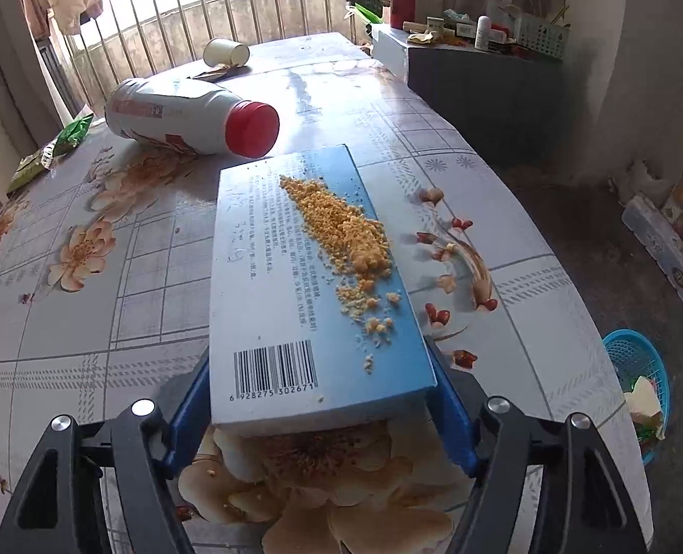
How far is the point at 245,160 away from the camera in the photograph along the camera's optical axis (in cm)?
21.2

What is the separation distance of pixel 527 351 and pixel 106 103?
38.3 cm

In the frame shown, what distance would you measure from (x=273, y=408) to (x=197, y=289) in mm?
92

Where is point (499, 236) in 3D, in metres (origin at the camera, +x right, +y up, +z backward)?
(0.089, 0.022, -0.157)

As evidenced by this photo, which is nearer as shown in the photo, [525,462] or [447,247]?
[525,462]

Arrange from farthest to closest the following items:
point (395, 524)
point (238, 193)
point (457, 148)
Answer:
point (457, 148), point (238, 193), point (395, 524)

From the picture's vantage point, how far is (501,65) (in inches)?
25.53

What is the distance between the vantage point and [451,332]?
12.7 cm

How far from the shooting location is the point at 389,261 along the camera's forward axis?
0.367 feet

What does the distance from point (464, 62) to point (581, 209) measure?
648 mm

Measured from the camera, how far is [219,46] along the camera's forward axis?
0.477 meters

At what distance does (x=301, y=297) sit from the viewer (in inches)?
4.18

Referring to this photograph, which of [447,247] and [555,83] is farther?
[555,83]

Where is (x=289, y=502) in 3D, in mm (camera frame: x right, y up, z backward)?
(-18, -84, -93)

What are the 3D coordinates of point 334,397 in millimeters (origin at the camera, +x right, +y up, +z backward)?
(-2, -35, -86)

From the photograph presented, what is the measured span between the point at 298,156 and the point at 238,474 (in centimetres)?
15.4

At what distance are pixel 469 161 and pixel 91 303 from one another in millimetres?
270

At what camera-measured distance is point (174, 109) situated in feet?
0.596

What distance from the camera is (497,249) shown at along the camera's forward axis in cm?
15.2

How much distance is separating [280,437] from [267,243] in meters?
0.078

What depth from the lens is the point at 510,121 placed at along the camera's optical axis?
81.0cm

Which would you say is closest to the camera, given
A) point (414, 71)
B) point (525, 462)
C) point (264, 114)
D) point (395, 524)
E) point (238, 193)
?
point (525, 462)

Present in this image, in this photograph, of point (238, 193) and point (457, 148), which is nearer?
point (238, 193)
